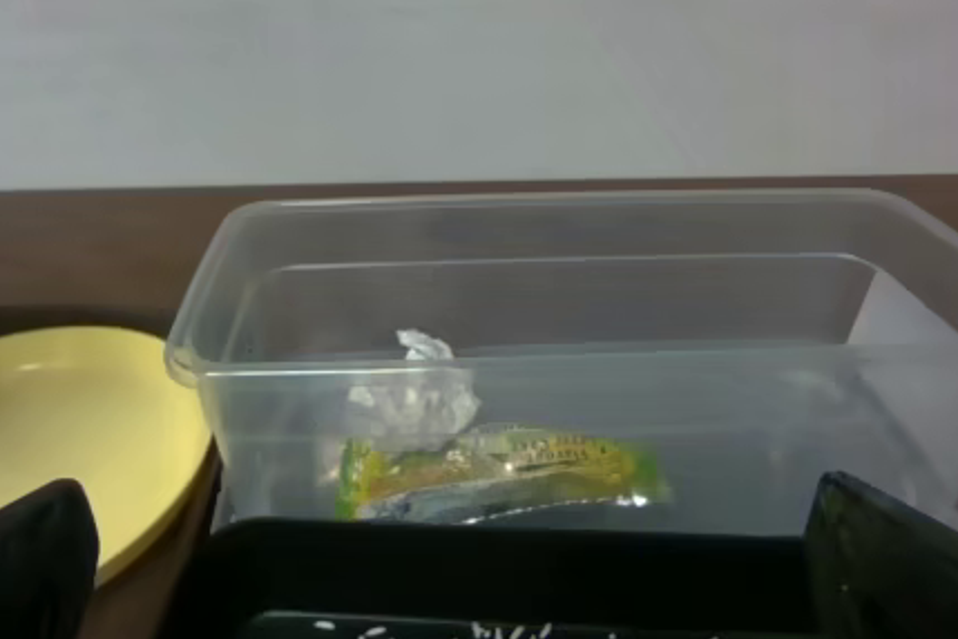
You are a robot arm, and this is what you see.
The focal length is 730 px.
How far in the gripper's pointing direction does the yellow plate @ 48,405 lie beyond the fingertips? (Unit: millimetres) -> 235 millimetres
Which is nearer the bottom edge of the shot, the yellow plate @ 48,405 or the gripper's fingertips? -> the gripper's fingertips
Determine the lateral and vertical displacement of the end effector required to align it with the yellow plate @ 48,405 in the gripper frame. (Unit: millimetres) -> left 200 millimetres, down 141 millimetres
